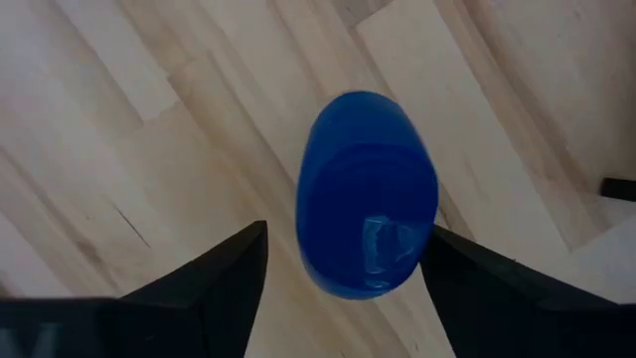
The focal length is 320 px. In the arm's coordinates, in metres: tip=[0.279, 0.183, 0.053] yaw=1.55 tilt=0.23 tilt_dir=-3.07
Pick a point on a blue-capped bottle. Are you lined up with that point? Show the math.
Blue-capped bottle: pixel (368, 195)
Spot straight below the gripper: (349, 237)
Offset right in the picture: about 0.004 m
Offset up in the picture: about 0.018 m
Picture right, in the arm's axes = (cos(yaw), sin(yaw)) = (cos(1.55), sin(1.55)) = (0.021, 1.000)
Picture up, in the arm's axes = (-sin(yaw), cos(yaw)) = (-1.000, 0.021)
Move = offset right * picture right + offset up * picture up = 0.004 * (0.021, 1.000) + 0.018 * (-1.000, 0.021) = (-0.018, 0.004) m
New position = tip + move = (0.279, 0.183) + (-0.018, 0.004) = (0.261, 0.187) m
Distance to move = sqrt((-0.018)^2 + 0.004^2) = 0.018 m
Lined up (within 0.02 m)? 0.018 < 0.02, so yes
